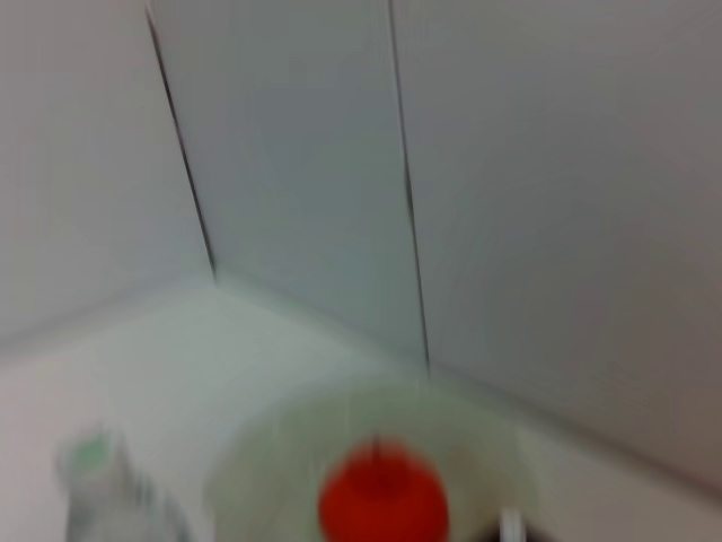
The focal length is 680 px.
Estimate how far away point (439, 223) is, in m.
0.565
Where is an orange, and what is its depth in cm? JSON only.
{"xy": [378, 509], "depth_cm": 43.8}
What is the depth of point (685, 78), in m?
0.369
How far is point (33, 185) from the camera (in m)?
0.758
